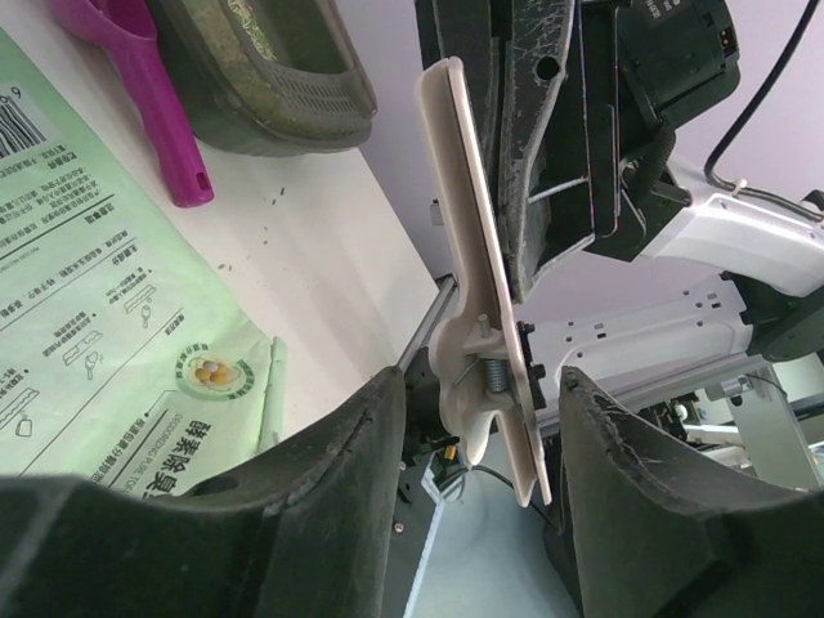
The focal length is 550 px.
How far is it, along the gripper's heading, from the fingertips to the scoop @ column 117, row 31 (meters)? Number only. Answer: 0.284
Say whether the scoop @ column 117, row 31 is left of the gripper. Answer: yes
